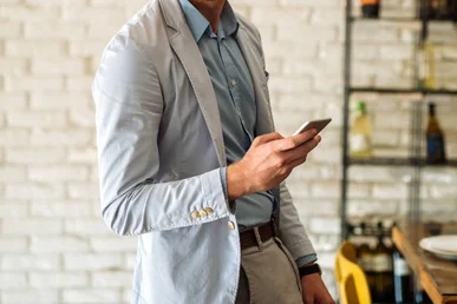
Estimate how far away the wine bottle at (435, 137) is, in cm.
331.1
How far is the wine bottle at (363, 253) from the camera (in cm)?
322.3
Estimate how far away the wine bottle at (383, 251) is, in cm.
320.9
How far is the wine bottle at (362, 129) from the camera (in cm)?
326.0
